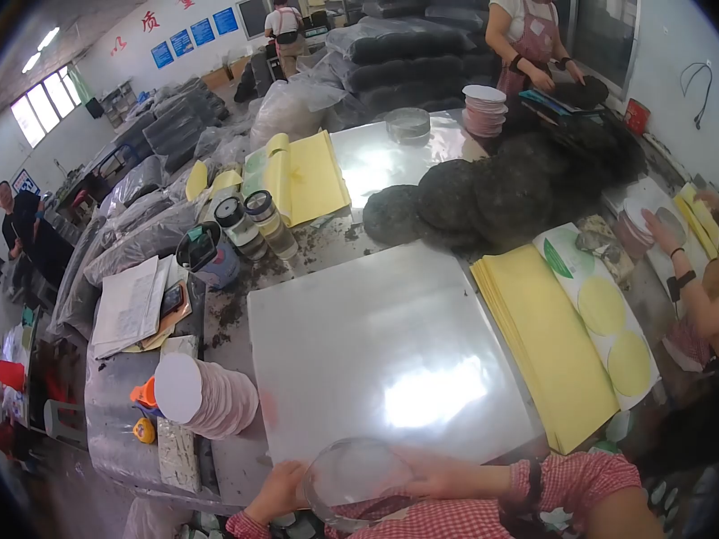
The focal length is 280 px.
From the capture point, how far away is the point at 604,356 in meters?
0.395

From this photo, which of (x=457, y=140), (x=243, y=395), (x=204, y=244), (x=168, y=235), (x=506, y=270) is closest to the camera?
(x=243, y=395)

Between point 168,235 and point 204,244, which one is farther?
point 168,235

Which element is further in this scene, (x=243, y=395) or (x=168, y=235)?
(x=168, y=235)

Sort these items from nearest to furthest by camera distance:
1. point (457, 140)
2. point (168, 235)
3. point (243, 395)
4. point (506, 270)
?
point (243, 395) → point (506, 270) → point (168, 235) → point (457, 140)

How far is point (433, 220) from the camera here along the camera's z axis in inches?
25.66

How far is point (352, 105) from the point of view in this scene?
156.4 centimetres

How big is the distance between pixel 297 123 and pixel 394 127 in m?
1.156

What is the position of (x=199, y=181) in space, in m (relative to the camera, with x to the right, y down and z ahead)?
(-0.571, -0.313, 0.828)

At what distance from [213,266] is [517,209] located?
29.44 inches

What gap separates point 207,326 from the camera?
2.113 feet

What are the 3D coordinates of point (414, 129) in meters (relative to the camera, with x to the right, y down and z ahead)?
(0.194, -0.501, 0.881)

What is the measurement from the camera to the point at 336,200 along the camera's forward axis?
773 millimetres

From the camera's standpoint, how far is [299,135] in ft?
6.128

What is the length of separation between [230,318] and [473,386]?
590mm

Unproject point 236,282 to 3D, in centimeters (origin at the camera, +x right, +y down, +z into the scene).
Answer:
(-33.6, 3.5, 70.2)

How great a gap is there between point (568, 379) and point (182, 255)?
3.182ft

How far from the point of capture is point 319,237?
73.2 centimetres

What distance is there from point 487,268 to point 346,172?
0.522 metres

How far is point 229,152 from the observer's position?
1941 millimetres

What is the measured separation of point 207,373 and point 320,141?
86.7cm

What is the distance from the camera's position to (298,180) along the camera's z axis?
848mm

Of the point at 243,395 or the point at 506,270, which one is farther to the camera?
the point at 506,270
